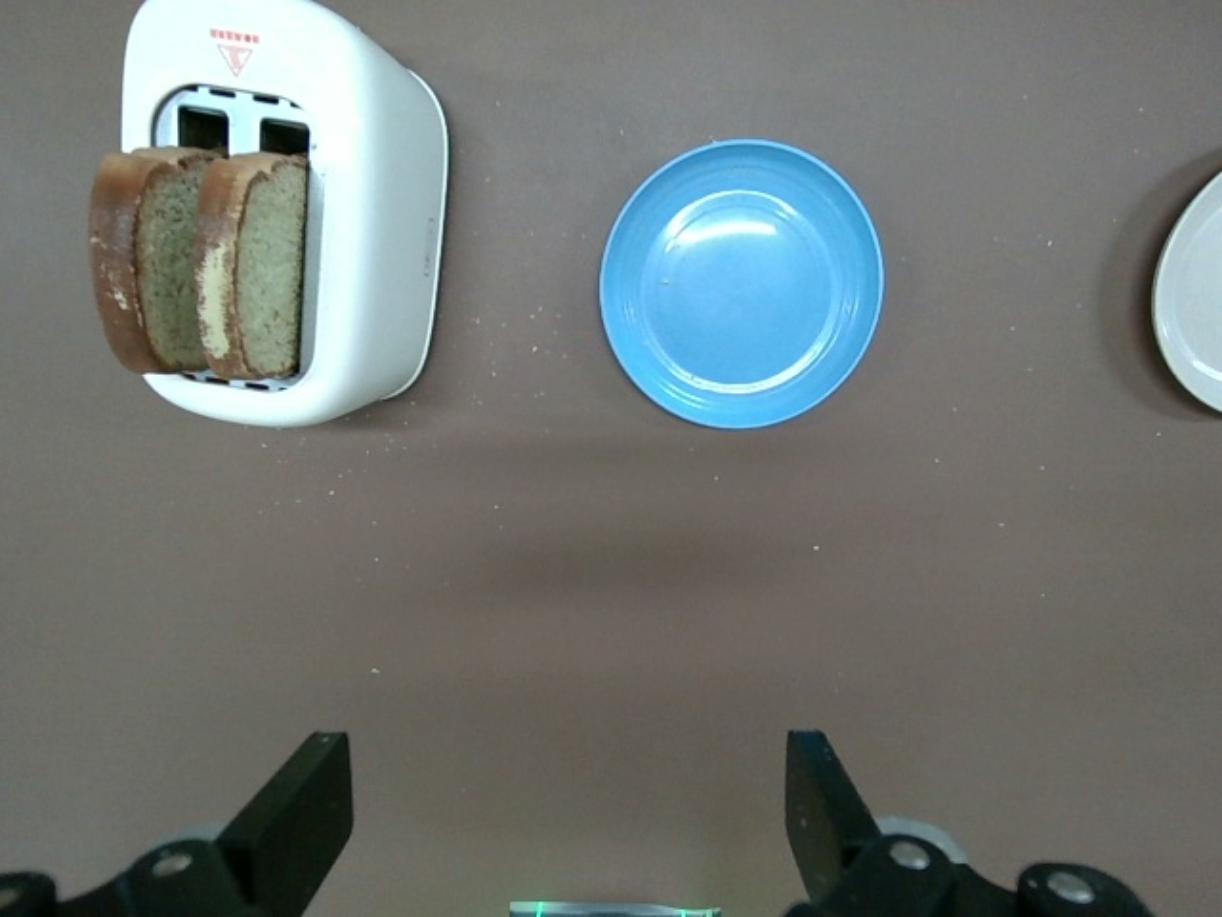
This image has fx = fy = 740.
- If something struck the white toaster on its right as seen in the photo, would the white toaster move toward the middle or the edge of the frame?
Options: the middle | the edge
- the edge
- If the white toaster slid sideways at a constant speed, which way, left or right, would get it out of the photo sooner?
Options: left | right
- left
